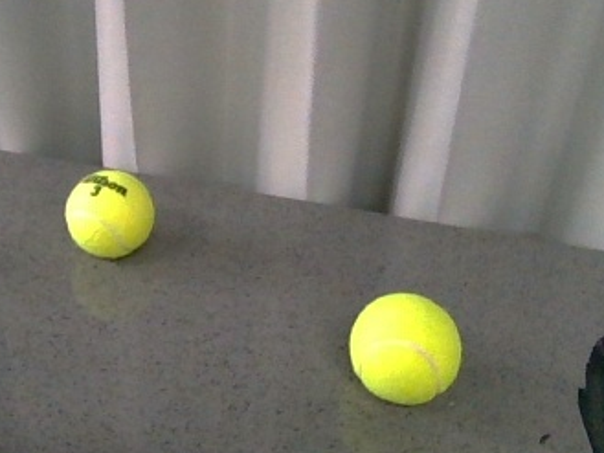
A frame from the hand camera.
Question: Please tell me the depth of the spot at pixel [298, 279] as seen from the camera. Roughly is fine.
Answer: around 0.58 m

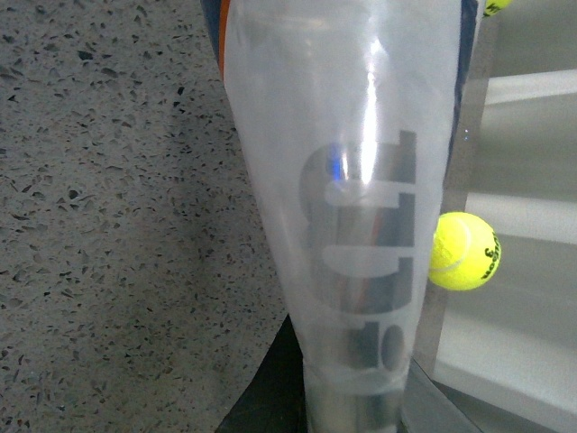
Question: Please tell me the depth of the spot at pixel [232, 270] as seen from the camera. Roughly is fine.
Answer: around 0.16 m

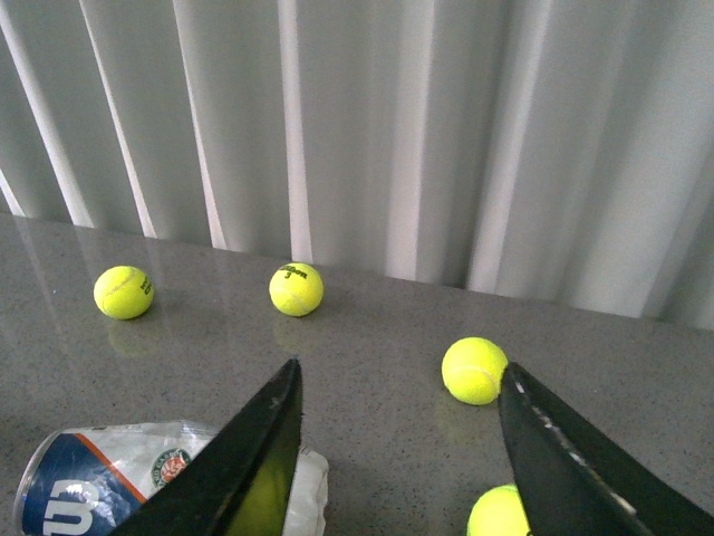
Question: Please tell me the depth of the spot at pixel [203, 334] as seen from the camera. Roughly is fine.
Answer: around 0.55 m

